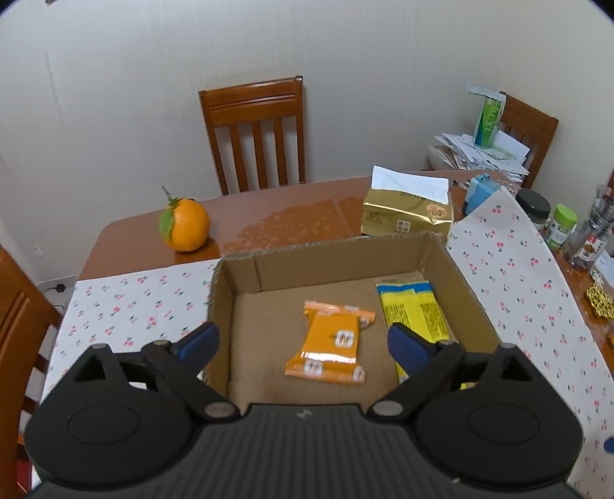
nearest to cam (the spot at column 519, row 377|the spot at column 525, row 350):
the spot at column 519, row 377
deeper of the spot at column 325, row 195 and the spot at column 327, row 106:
the spot at column 327, row 106
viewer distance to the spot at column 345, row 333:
25.8 cm
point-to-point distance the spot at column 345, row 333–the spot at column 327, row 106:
103.5 cm
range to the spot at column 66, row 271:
131.0 cm
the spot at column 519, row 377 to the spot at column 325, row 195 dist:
47.7 cm
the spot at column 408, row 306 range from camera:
29.6 cm
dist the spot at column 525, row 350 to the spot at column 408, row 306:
17.4 cm
